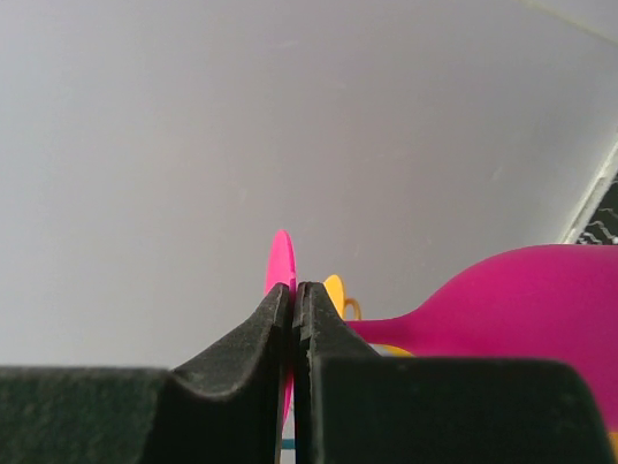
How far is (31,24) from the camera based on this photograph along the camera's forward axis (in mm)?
362

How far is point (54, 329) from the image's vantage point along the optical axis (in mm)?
492

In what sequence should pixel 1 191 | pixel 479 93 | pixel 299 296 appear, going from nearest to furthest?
pixel 299 296 → pixel 1 191 → pixel 479 93

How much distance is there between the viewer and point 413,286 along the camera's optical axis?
55.7cm

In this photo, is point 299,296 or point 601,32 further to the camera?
point 601,32

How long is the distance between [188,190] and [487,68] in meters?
0.32

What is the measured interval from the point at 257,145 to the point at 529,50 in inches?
11.21

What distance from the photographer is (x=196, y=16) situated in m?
0.38

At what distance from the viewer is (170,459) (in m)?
0.04

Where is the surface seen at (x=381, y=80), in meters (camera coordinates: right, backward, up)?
(0.069, -0.432, 0.145)

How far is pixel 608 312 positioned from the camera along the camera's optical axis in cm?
16.2

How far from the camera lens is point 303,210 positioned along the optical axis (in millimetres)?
485

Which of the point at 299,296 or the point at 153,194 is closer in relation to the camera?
the point at 299,296

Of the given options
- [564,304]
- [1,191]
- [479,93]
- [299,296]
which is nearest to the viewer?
[299,296]

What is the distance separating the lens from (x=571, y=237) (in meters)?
0.53

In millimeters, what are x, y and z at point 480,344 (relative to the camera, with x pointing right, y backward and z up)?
(63, -163, -41)

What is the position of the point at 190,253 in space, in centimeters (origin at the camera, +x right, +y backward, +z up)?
(-12.6, -48.3, -2.3)

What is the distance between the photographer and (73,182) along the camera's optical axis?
427 millimetres

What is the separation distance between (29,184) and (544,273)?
0.43m

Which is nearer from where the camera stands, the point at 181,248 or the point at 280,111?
the point at 280,111

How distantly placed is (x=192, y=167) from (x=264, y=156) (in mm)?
70

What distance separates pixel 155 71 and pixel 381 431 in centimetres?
41.5

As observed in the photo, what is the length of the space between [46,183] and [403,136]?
1.140ft
